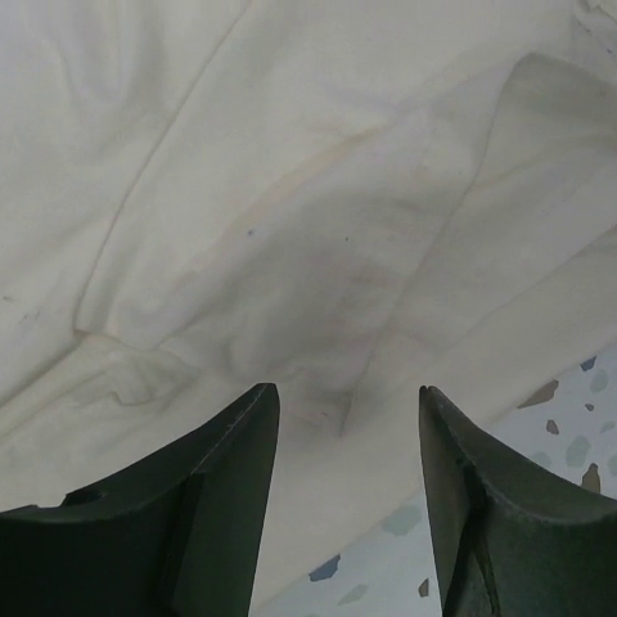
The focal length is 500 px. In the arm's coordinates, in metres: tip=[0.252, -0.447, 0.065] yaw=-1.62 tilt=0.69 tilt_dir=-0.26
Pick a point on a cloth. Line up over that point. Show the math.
Cloth: at (350, 205)
Where the gripper would land: (334, 362)
Gap right in the image: about 0.004 m
Gap up in the image: about 0.056 m
Image right, in the arm's axes = (cos(yaw), sin(yaw)) = (cos(-1.62), sin(-1.62)) = (-0.049, -0.999)
Image up, in the arm's axes = (-sin(yaw), cos(yaw)) = (0.999, -0.049)
Move = gap right * image right + gap up * image up = 0.004 * (-0.049, -0.999) + 0.056 * (0.999, -0.049) = (0.056, -0.007) m
Target = tip + move = (0.252, -0.447) + (0.056, -0.007) = (0.308, -0.454) m
Distance to move = sqrt(0.056^2 + (-0.007)^2) = 0.056 m
Lined up before the move (within 0.02 m)? 0.056 >= 0.02, so no
